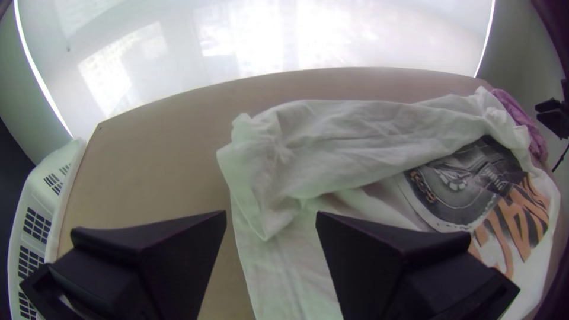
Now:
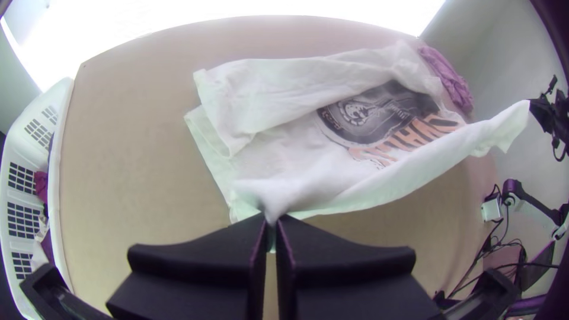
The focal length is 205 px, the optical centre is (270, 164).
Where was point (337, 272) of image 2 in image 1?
on the gripper
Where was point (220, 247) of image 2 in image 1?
on the gripper
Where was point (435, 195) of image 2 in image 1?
out of view
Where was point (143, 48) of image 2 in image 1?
[163, 115]
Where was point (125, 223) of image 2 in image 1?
out of view
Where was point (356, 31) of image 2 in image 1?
[435, 83]
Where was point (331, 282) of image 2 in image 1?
on the gripper
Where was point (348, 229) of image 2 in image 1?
out of view
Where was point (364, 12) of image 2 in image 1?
[426, 58]
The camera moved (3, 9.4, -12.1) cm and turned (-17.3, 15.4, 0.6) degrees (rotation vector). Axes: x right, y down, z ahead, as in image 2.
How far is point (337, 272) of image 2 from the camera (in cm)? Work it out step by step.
Match in image 1: it moves with the camera, so can't triangulate
Estimated depth ≈ 3.8 cm
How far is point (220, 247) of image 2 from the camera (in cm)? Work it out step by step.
Match in image 1: it moves with the camera, so can't triangulate
Estimated depth ≈ 5.6 cm
